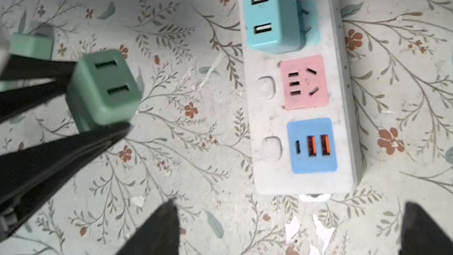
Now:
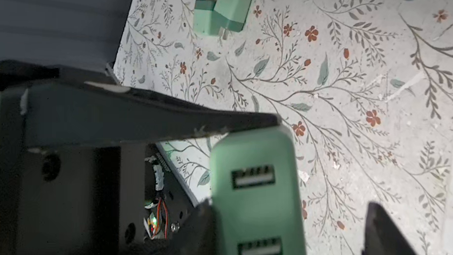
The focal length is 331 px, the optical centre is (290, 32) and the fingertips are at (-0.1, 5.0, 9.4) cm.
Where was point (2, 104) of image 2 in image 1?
out of view
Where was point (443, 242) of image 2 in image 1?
[256, 187]
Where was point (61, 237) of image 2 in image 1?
out of view
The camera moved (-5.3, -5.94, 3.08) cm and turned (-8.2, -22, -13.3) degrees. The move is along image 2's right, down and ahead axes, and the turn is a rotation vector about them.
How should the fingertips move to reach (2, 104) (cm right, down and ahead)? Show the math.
In image 1: out of view, so can't triangulate
Estimated depth ~ 10.3 cm
Right of the camera = (x - centre x) * depth / focal length = (2 - 290) * 10.3 / 331 = -9.0 cm
Down from the camera = (y - centre y) * depth / focal length = (104 - 32) * 10.3 / 331 = 2.2 cm
From the fingertips = (right, down, depth) - fingertips = (-9.0, 2.2, 10.3) - (-0.1, 5.0, 9.4) = (-8.9, -2.8, 0.9) cm
Would the fingertips close on that exact spot? no
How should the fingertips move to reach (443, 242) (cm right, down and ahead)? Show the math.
In image 1: (256, 187)
Lens distortion: small
Without the rotation = (256, 187) rotated by (8.2, 22, 13.3) degrees = (354, 138)
Disparity in y = 138 - 242 = -104 px
Pixels from centre = 138 - 32 = 106 px
Depth = (focal length * move down - pixels from centre * move ahead) / disparity = (331 * (-5.94) - 106 * 3.08) / (-104) = (-1966.14 - 326.48) / (-104) = -2292.62 / (-104) = 22.0 cm
Right of the camera ~ 10.3 cm
Down from the camera ~ 13.1 cm
From the fingertips = (right, down, depth) - fingertips = (10.3, 13.1, 22.0) - (-0.1, 5.0, 9.4) = (10.4, 8.1, 12.6) cm
Would the fingertips close on that exact spot? no
